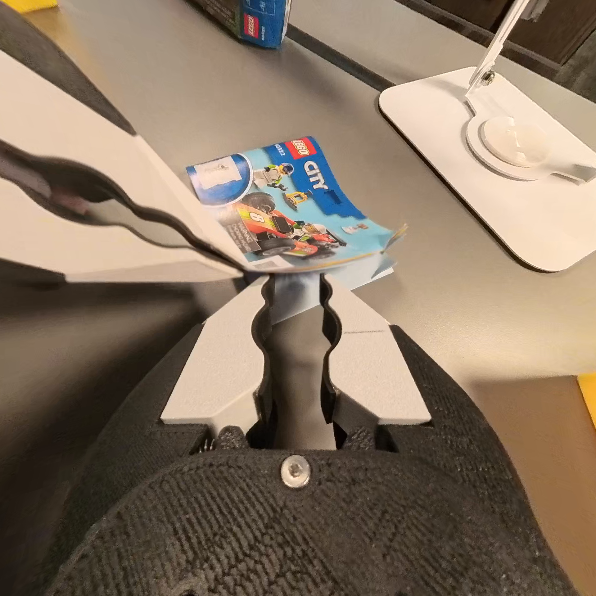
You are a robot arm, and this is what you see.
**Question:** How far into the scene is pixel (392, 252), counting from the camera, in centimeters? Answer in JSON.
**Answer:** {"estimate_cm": 18.3}

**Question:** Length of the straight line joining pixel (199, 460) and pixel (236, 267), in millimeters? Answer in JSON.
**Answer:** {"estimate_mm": 84}

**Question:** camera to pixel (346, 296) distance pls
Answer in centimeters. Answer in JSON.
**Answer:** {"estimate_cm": 11.2}

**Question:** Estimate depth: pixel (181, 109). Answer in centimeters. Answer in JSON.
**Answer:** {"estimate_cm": 21.8}

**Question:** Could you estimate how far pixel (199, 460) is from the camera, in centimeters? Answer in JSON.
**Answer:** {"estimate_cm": 5.2}

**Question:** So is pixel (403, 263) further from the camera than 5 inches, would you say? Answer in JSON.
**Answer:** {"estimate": true}

